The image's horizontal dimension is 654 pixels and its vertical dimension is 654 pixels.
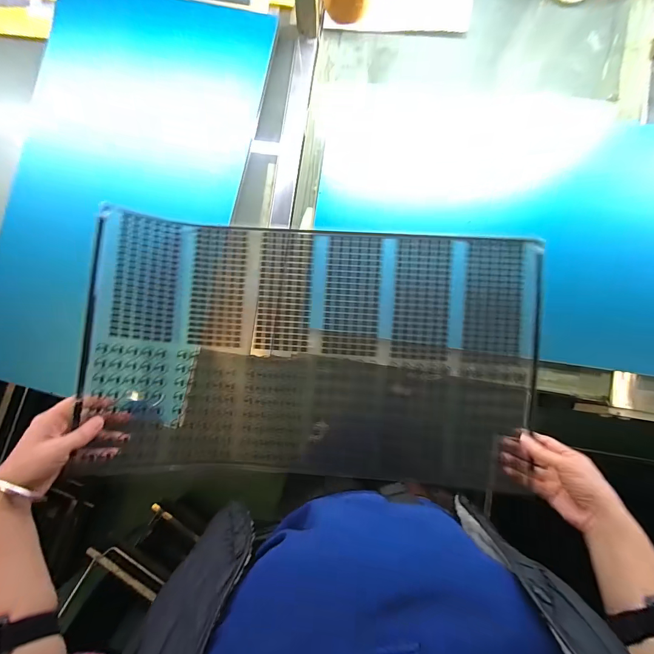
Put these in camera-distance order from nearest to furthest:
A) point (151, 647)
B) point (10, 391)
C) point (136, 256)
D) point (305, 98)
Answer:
1. point (151, 647)
2. point (136, 256)
3. point (305, 98)
4. point (10, 391)

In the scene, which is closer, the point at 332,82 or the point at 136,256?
the point at 136,256

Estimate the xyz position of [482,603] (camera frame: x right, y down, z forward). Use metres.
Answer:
(0.089, 0.161, 0.190)

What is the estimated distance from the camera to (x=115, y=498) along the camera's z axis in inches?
41.81

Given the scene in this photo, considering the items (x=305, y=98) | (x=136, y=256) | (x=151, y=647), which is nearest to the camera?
(x=151, y=647)

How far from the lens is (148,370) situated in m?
0.452

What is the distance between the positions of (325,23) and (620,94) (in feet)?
1.479

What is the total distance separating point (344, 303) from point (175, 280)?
24.9 cm

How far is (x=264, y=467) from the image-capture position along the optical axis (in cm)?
47.6

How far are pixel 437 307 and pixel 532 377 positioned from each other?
0.162 m

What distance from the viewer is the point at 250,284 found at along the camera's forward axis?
1.635 ft

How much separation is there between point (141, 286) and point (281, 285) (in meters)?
0.196

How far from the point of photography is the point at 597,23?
0.558 metres

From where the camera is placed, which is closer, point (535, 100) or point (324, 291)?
point (324, 291)

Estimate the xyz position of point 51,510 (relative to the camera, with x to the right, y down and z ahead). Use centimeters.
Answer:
(-84.5, 56.3, 94.7)

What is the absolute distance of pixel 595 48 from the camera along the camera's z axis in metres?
0.556

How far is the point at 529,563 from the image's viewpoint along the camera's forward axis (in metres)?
0.223

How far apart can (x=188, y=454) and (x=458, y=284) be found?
0.453 metres

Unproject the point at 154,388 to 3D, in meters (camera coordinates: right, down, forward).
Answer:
(-0.241, 0.086, 0.451)

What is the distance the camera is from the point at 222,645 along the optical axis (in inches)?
6.91

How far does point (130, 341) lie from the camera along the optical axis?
44.5cm

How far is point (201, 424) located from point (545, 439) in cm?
48.9

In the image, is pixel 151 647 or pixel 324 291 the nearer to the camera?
pixel 151 647
